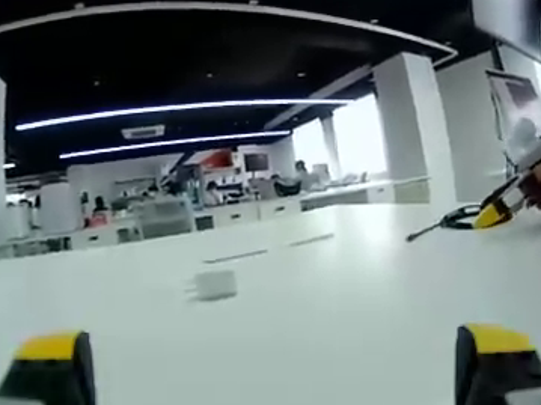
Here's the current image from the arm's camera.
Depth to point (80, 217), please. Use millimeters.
2388 millimeters.
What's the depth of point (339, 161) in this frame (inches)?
230.9 inches.
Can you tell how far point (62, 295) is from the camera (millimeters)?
443 millimeters.
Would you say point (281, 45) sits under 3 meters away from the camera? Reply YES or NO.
NO.
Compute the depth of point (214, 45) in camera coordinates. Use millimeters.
3560 millimeters.
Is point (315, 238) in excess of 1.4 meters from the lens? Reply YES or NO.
NO.
